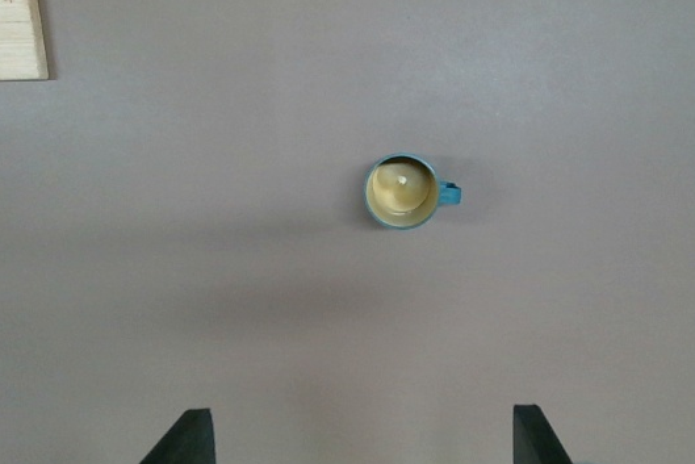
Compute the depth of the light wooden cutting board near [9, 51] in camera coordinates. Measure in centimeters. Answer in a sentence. Measured from the camera, the light wooden cutting board near [9, 51] is 61.2 cm away.
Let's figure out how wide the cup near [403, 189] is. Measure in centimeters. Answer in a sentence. The real-world width of the cup near [403, 189] is close to 8.9 cm.
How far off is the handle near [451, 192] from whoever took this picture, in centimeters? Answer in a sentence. The distance between the lens and the handle near [451, 192] is 60.1 cm.
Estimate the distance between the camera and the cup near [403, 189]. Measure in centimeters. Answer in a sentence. In camera coordinates, the cup near [403, 189] has a depth of 62.7 cm.
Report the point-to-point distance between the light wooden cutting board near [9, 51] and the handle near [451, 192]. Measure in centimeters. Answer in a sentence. The real-world distance between the light wooden cutting board near [9, 51] and the handle near [451, 192] is approximately 56.2 cm.
